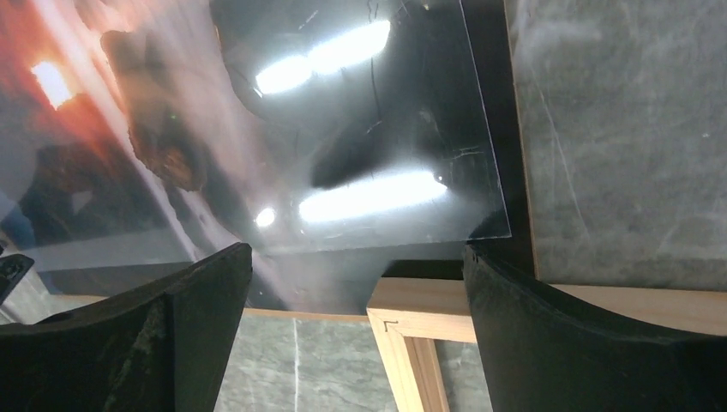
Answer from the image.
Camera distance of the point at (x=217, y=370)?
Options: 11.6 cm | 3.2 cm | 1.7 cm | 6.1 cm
11.6 cm

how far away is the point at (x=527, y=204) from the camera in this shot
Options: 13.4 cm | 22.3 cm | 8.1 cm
13.4 cm

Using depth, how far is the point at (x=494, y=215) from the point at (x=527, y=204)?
1.3 cm

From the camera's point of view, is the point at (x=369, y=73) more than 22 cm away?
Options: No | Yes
No

